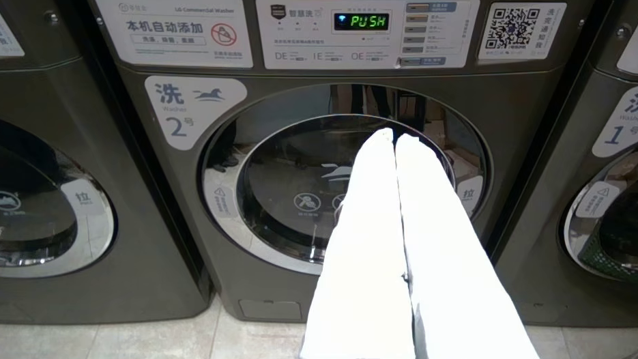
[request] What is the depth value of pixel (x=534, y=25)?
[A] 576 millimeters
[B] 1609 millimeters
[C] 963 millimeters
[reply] A
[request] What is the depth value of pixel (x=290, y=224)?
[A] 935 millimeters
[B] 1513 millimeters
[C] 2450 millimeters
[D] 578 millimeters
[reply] A
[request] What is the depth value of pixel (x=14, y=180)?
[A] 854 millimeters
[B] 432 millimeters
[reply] A
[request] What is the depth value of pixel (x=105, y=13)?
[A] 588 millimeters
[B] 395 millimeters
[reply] A
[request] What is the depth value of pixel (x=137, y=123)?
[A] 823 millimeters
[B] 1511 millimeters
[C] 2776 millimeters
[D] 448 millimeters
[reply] A
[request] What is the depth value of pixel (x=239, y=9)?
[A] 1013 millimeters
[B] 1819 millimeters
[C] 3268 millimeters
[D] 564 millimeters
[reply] D
